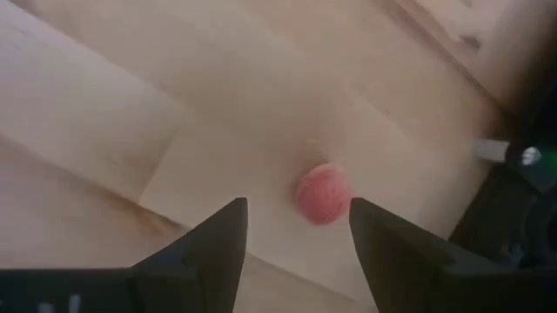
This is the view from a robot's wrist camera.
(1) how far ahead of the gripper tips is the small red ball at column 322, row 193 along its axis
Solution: About 1.1 inches, forward only.
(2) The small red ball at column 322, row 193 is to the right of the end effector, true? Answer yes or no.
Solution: Yes
